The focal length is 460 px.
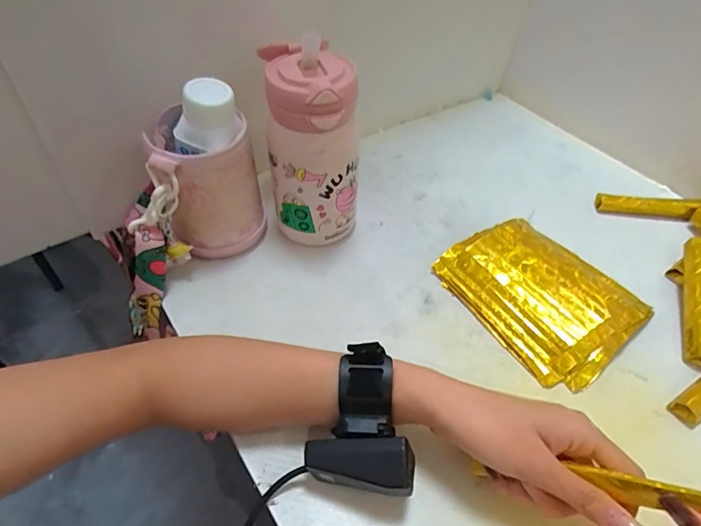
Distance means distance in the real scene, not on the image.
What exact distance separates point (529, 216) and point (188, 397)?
1.320ft

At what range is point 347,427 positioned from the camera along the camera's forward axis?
308mm

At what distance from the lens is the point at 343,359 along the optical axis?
0.317 m

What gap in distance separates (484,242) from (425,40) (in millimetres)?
273

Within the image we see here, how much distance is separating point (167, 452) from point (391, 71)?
3.005 feet

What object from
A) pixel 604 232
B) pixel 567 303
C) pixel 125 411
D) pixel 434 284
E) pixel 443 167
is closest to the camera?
pixel 125 411

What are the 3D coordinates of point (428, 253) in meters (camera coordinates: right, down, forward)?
(0.081, -0.010, 0.478)

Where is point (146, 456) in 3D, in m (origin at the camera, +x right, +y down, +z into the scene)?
(-0.448, 0.425, 1.013)

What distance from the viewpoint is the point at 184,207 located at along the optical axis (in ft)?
1.309

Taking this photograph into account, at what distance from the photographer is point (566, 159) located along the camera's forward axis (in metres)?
0.586

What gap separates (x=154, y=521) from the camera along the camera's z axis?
96.3 centimetres

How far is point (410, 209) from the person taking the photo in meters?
0.518

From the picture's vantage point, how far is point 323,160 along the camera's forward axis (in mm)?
393

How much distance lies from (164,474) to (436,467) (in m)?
0.871

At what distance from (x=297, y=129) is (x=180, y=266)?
0.588 feet

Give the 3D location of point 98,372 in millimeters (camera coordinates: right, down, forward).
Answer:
(-164, 72, 300)

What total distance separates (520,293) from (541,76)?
42.6cm

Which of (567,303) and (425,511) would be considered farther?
(567,303)

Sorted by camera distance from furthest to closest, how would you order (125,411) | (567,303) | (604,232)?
(604,232)
(567,303)
(125,411)

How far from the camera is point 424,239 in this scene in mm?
489

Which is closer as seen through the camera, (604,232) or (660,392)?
(660,392)

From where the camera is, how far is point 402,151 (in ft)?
1.954

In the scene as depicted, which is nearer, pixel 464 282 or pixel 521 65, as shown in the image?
pixel 464 282
